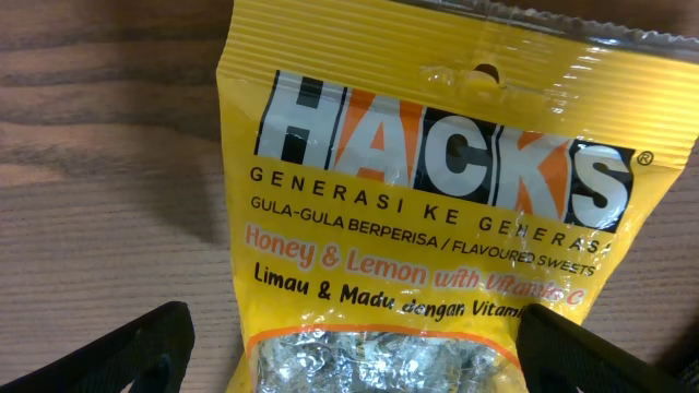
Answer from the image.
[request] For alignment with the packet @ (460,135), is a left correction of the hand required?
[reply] no
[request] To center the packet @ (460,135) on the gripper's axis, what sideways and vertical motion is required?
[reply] 25 mm to the right; 50 mm up
